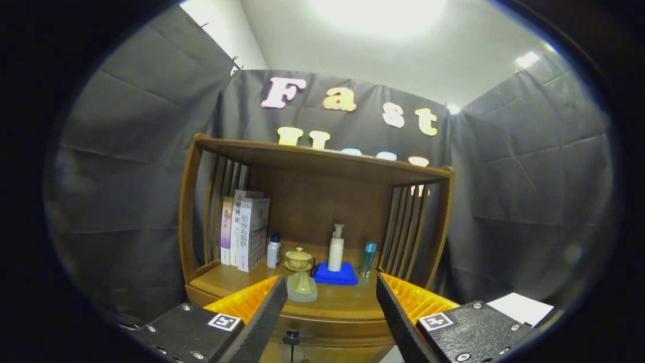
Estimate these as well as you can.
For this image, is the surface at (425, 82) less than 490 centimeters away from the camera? Yes.
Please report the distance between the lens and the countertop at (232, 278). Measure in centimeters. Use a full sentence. Seen from the camera, the countertop at (232, 278) lies at a depth of 40.8 centimeters.
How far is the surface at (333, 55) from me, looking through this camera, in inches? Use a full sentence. Relative to the camera, the surface at (333, 55) sits at a depth of 83.8 inches.
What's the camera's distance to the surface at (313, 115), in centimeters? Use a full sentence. Along the camera's viewing axis, the surface at (313, 115) is 122.2 centimeters out.
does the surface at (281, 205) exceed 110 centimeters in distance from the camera No.
